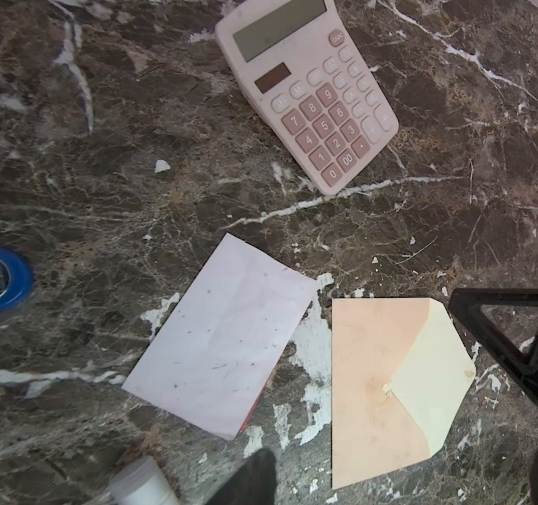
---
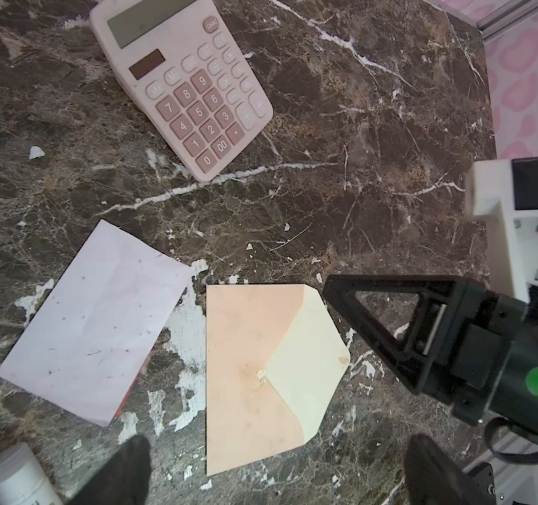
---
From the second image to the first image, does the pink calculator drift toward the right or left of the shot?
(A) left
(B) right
B
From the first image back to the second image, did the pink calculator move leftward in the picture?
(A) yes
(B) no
A
